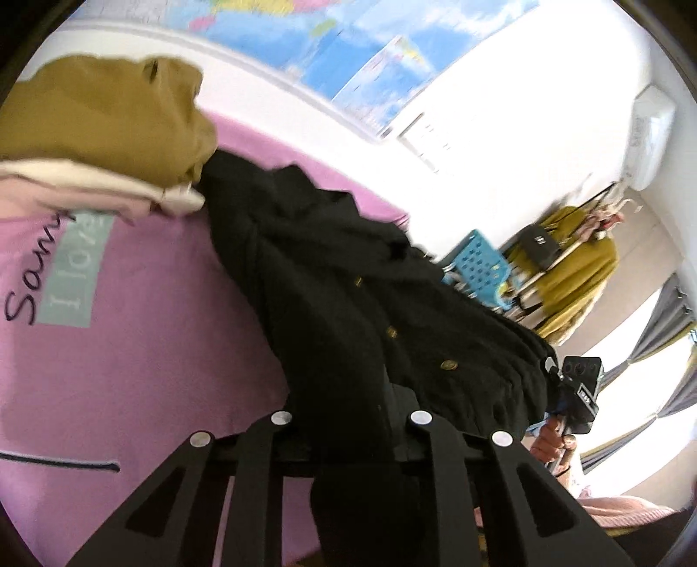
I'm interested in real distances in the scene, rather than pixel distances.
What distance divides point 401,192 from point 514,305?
35.30 inches

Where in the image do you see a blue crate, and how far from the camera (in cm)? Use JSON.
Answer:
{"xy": [475, 266], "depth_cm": 92.0}

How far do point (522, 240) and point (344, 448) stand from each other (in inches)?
53.84

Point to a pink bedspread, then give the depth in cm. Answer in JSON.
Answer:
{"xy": [144, 349], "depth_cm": 12.1}

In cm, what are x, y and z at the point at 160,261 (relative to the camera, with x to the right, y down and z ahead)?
(-13.7, -2.4, 16.3)

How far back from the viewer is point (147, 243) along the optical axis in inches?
6.40

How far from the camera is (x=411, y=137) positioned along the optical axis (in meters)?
0.507

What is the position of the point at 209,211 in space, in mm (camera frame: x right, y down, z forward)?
(-120, -73, 209)

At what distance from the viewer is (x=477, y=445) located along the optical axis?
0.219 ft

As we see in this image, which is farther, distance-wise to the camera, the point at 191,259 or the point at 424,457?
the point at 191,259

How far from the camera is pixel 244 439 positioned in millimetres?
65

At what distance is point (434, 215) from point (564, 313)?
802 millimetres

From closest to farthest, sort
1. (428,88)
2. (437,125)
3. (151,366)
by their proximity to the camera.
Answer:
1. (151,366)
2. (428,88)
3. (437,125)

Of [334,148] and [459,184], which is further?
[459,184]

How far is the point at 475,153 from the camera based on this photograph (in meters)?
0.597

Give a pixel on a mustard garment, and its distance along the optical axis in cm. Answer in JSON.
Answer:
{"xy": [571, 266], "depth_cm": 87.0}

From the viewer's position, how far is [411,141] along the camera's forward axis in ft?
1.684

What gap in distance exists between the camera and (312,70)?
1.062 ft

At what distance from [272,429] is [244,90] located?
0.459 metres

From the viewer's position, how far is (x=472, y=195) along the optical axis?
0.747 metres
